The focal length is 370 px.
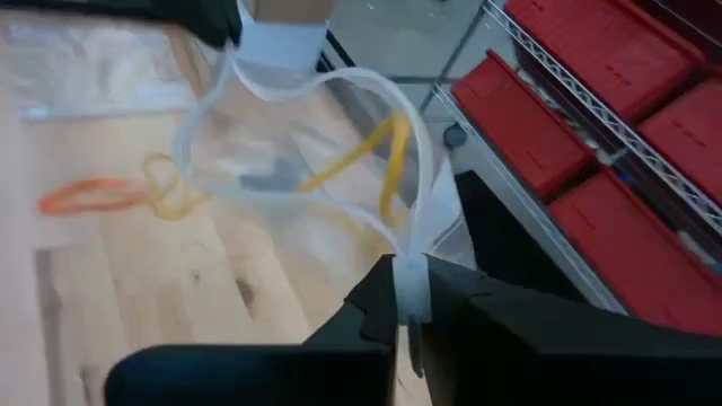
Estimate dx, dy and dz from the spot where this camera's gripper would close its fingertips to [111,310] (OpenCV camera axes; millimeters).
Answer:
(-200, 61, 163)

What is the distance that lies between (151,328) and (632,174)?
123.8 cm

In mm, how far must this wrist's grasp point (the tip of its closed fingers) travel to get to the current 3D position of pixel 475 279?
33

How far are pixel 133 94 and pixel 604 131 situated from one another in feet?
3.731

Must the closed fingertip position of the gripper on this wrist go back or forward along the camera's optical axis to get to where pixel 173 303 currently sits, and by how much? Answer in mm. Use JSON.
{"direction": "forward", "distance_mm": 182}

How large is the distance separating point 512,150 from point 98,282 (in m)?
1.255

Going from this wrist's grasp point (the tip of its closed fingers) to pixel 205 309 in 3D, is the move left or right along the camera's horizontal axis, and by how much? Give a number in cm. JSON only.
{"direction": "left", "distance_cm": 13.9}

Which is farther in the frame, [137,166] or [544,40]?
[544,40]

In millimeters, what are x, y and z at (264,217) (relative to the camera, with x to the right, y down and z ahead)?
(-101, 12, 375)

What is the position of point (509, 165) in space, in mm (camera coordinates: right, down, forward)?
(521, -143, 1297)

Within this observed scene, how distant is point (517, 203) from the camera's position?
1.252 m

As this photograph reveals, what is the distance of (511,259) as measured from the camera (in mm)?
703

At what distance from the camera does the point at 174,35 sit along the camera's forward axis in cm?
49.6

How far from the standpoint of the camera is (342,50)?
2.190 meters

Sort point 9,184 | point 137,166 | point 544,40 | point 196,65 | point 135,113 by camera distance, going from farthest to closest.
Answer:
point 544,40
point 196,65
point 135,113
point 137,166
point 9,184

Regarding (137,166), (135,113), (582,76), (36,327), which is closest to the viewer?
(36,327)

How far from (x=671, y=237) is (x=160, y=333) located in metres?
1.231

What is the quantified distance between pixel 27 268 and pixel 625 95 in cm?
121.6

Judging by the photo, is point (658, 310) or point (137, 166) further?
point (658, 310)

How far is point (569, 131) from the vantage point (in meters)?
1.169

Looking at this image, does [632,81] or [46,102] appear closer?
[46,102]

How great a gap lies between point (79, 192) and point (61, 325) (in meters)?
0.120

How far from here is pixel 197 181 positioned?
1.210 feet

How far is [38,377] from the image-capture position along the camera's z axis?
235 mm

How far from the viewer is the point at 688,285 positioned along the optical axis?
0.966 m

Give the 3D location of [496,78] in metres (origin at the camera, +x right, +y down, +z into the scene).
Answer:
(0.488, -0.463, 1.327)

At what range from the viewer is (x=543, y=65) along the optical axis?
109.5cm
